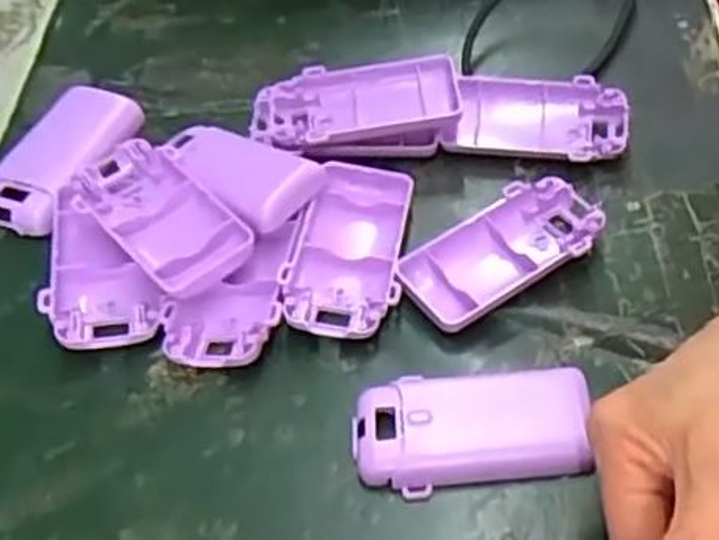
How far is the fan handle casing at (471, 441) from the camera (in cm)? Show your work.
Opposite edges: (351, 443), (586, 429)
Physical size ≈ 9.3 cm
Size in the image = sqrt((586 - 351)^2 + (443 - 429)^2) = 235 px
Focal length ≈ 880 px
Depth = focal length * physical size / size in the image = 880 * 9.3 / 235 = 34.8 cm
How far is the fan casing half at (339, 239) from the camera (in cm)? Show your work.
Opposite edges: (364, 166), (333, 337)
Physical size ≈ 7.9 cm
Size in the image = sqrt((364 - 333)^2 + (337 - 166)^2) = 174 px
Depth = focal length * physical size / size in the image = 880 * 7.9 / 174 = 40.0 cm
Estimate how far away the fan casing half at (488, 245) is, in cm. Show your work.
Opposite edges: (412, 300), (581, 196)
Physical size ≈ 9.0 cm
Size in the image = sqrt((581 - 412)^2 + (300 - 196)^2) = 198 px
Depth = focal length * physical size / size in the image = 880 * 9.0 / 198 = 40.0 cm
